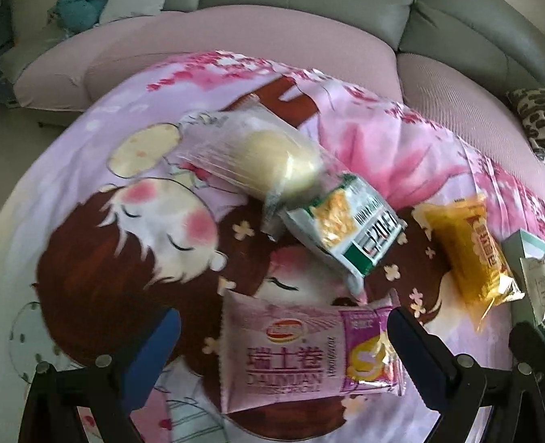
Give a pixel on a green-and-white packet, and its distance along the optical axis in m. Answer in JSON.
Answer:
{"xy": [348, 227], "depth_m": 0.141}

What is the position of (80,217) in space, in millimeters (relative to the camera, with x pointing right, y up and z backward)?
(-147, 6, -149)

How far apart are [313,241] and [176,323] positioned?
0.082 m

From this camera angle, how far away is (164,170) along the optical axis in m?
0.174

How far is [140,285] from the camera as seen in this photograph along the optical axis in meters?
0.135

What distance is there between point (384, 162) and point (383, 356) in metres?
0.174

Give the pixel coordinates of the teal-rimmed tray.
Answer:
(516, 243)

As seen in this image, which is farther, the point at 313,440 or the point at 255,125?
the point at 255,125

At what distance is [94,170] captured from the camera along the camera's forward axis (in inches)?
6.77

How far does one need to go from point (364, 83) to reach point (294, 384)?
1.400 feet

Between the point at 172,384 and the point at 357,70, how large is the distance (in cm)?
50.0

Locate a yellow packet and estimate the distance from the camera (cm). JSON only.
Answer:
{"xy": [474, 251], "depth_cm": 13.5}

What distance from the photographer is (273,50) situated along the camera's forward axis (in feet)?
1.208

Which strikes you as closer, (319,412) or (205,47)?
(319,412)

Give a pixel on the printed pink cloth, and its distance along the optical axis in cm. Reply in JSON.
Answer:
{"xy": [114, 219], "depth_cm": 15.2}

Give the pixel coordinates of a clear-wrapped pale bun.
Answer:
(259, 158)

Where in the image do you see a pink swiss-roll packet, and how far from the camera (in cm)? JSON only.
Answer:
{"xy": [308, 358], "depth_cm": 9.9}

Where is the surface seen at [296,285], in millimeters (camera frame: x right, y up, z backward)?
(14, -39, -149)

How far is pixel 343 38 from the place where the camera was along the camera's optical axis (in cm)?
47.8

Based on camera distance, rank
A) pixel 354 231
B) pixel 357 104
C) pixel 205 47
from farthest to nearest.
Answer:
pixel 205 47 > pixel 357 104 > pixel 354 231

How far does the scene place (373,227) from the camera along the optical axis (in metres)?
0.147

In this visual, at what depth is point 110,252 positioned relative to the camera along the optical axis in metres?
0.140

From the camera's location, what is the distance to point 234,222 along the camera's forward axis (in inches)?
6.54
